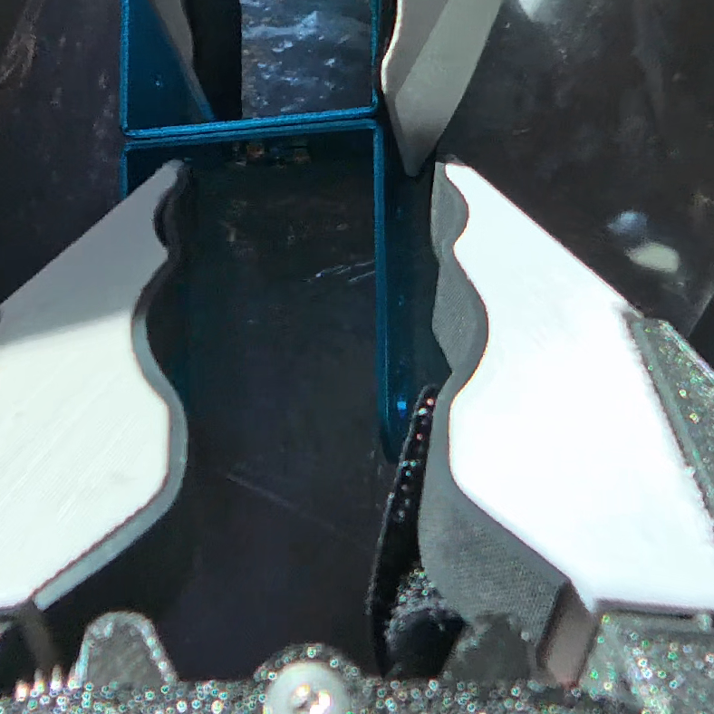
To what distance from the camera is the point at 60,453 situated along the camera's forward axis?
0.249 ft

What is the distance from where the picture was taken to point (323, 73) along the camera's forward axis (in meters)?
0.155

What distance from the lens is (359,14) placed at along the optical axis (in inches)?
5.97

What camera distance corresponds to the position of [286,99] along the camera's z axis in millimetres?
157

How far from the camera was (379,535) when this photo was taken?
158 millimetres

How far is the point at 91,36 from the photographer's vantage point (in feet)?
0.564

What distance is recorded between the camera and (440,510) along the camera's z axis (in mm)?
76

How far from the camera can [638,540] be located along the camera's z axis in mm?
72
